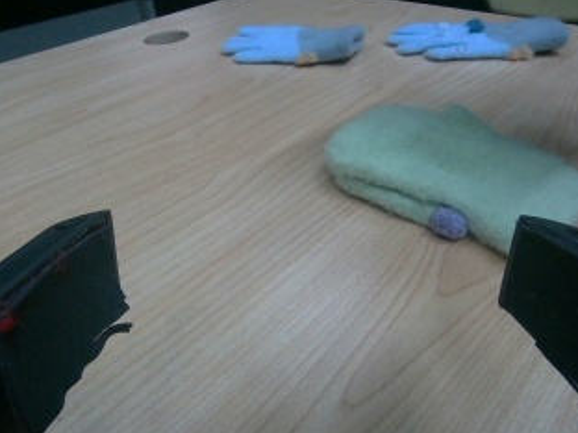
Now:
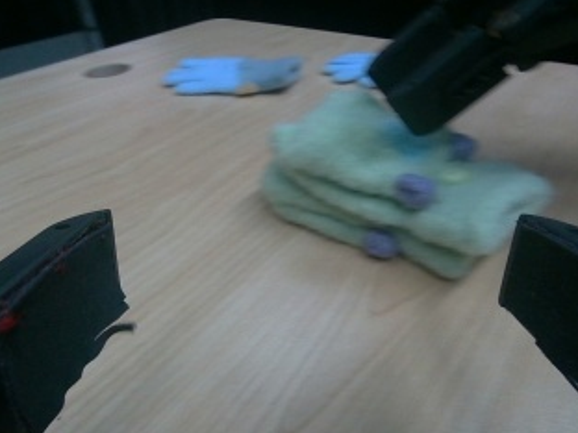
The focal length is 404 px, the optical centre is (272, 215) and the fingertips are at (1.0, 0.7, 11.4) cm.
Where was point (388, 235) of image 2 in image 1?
[458, 214]
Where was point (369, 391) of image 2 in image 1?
[438, 368]
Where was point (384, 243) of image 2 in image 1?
[454, 222]
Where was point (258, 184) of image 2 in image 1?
[320, 155]
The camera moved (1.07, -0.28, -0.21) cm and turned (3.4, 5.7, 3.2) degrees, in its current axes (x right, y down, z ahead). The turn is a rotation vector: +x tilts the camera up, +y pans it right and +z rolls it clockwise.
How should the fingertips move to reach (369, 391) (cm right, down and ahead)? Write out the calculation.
Match in image 1: (438, 368)
Lens distortion: small
Corrected for the turn = (438, 368) rotated by (-3.4, -5.7, -3.2) degrees = (405, 382)
Shift in x = 405 - 369 = 36 px
Pixels from centre = 405 - 272 = 133 px
Depth = (focal length * move right - pixels from centre * move ahead) / shift = (404 * 1.07 - 133 * (-0.21)) / 36 = (432.28 - (-27.93)) / 36 = 460.21 / 36 = 12.8 cm
Right of the camera = (x - centre x) * depth / focal length = (369 - 272) * 12.8 / 404 = 3.1 cm
Down from the camera = (y - centre y) * depth / focal length = (391 - 215) * 12.8 / 404 = 5.6 cm
Offset = (right, down, depth) - fingertips = (3.1, 5.6, 12.8) - (1.0, 0.7, 11.4) = (2.1, 4.9, 1.4) cm
Between the fingers? no
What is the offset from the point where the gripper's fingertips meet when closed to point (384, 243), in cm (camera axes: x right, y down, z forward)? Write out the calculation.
Match in image 1: (454, 222)
Lens distortion: small
Corrected for the turn = (454, 222) rotated by (-3.4, -5.7, -3.2) degrees = (409, 237)
Shift in x = 409 - 384 = 25 px
Pixels from centre = 409 - 272 = 137 px
Depth = (focal length * move right - pixels from centre * move ahead) / shift = (404 * 1.07 - 137 * (-0.21)) / 25 = (432.28 - (-28.77)) / 25 = 461.05 / 25 = 18.4 cm
Right of the camera = (x - centre x) * depth / focal length = (384 - 272) * 18.4 / 404 = 5.1 cm
Down from the camera = (y - centre y) * depth / focal length = (243 - 215) * 18.4 / 404 = 1.3 cm
Offset = (right, down, depth) - fingertips = (5.1, 1.3, 18.4) - (1.0, 0.7, 11.4) = (4.1, 0.6, 7.0) cm
Between the fingers? no
